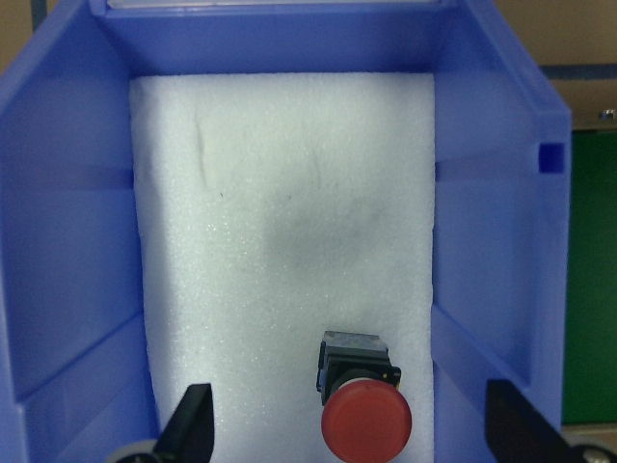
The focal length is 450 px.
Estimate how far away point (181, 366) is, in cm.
26.0
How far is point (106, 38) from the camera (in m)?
0.22
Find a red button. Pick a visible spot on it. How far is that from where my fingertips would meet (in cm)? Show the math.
Where the fingertips would meet: at (345, 393), depth ≈ 16.0 cm
Red button: at (367, 415), depth ≈ 18.4 cm
Forward = object depth − fingertip depth = 18.4 − 16.0 = 2.4 cm
Right of the fingertips ≈ 1.1 cm
Down from the fingertips ≈ 1.7 cm
Distance = √(forward² + right² + down²) = √(2.4² + 1.1² + 1.7²) = 3.1 cm
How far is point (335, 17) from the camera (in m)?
0.21
